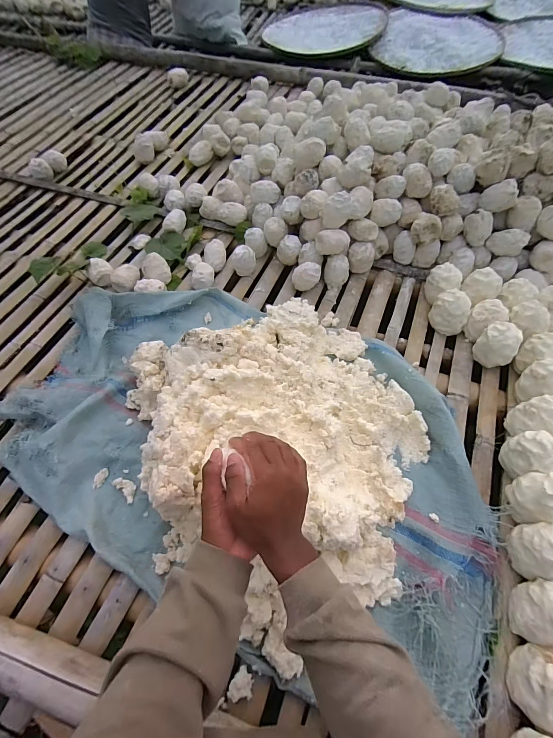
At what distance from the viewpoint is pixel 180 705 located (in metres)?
0.309

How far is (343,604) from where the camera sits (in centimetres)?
32.7

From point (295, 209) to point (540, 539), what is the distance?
2.861 ft

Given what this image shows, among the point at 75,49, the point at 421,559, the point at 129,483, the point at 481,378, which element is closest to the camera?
the point at 421,559

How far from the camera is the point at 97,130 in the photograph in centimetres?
134.1

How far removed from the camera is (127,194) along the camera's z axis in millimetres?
1131

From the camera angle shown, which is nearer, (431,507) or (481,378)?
(431,507)

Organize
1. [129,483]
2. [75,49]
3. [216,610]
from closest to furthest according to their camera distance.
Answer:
[216,610]
[129,483]
[75,49]

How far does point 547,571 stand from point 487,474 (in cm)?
19.0

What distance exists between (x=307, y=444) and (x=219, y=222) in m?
0.765

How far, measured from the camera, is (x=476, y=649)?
1.755 feet

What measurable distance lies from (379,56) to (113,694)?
2.549 meters

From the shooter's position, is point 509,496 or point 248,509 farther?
point 509,496

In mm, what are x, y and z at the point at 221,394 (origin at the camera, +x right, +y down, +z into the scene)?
(-103, 48, 638)

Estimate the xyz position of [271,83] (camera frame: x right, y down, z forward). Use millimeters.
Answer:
(-22, -1283, 1519)

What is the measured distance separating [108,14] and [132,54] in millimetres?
293

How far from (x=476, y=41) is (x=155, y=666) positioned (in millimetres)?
2758

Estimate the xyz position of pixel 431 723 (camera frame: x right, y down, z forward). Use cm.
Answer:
(12.3, 28.1, 26.8)

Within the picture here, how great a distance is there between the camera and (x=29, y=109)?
1.413m

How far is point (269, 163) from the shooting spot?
1.009 metres

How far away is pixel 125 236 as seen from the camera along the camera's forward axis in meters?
1.045

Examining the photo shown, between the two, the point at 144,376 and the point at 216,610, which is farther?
the point at 144,376

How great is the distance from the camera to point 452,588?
55.4 centimetres
